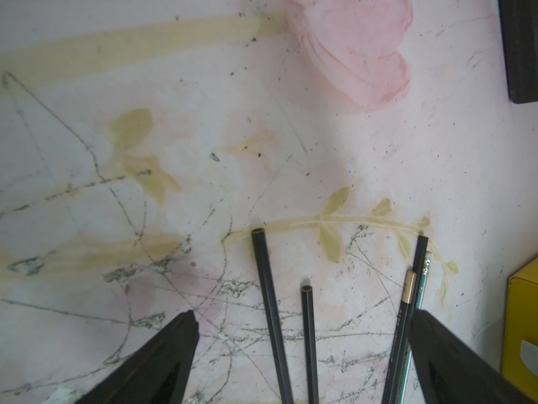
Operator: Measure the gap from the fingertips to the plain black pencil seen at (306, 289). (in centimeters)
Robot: 4.8 cm
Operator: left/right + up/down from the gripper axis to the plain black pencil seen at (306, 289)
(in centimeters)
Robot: 0.2 cm to the right / 2.6 cm down
